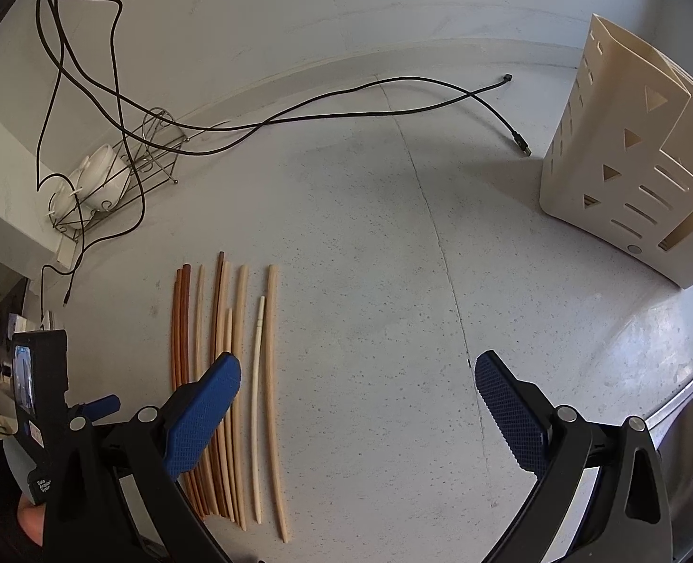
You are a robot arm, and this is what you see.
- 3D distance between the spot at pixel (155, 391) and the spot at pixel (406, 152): 361 mm
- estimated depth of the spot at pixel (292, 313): 238 mm
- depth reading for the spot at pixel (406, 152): 261 mm
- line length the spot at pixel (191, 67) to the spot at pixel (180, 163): 142 mm
